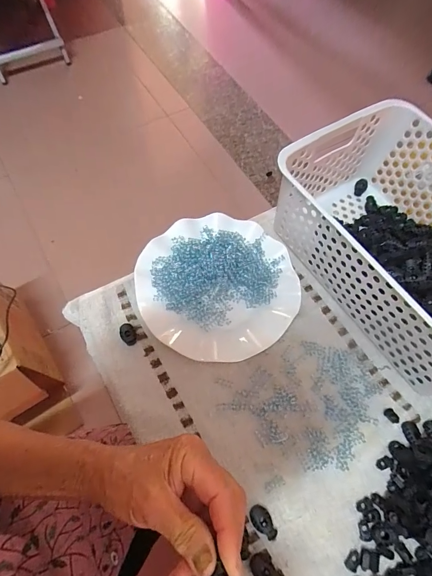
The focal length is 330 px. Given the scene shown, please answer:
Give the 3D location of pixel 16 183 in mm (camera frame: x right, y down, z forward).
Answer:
(-941, -493, 1558)

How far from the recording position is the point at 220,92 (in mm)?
1389

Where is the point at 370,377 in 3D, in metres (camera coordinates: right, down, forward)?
(0.170, 0.098, 0.365)

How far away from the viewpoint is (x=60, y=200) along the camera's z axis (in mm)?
1719

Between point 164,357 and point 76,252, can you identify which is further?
point 76,252

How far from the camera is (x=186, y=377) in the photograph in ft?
1.172

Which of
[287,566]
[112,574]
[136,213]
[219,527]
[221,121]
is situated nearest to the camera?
[219,527]

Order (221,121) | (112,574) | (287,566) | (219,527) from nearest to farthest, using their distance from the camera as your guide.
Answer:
(219,527), (287,566), (112,574), (221,121)

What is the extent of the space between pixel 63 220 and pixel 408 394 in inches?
74.25

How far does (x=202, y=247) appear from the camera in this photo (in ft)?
1.289

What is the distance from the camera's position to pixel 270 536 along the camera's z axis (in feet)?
0.972

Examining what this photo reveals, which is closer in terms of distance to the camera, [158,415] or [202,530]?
[202,530]

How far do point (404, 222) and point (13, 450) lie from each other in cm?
51.7

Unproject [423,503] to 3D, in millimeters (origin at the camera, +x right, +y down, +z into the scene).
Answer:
(186, 194, 297)

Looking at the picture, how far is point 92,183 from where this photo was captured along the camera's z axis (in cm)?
168.0

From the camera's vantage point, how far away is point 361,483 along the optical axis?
0.321m

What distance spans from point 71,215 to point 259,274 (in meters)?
1.702

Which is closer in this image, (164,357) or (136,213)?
(164,357)

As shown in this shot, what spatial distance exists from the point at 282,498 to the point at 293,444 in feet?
0.160

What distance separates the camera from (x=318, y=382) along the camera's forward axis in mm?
360

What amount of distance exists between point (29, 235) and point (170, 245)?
1.477m

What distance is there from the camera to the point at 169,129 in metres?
1.311

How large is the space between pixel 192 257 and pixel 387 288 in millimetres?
209
